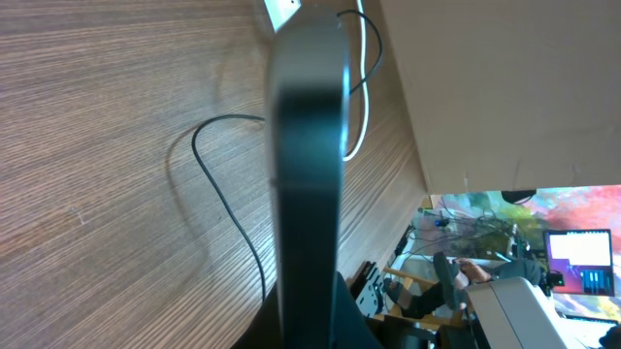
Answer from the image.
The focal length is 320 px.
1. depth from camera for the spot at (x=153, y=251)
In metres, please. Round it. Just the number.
0.32
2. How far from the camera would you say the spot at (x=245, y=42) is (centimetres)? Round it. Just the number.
43
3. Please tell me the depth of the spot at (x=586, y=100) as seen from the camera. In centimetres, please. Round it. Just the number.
64
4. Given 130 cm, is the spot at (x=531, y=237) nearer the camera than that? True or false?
false
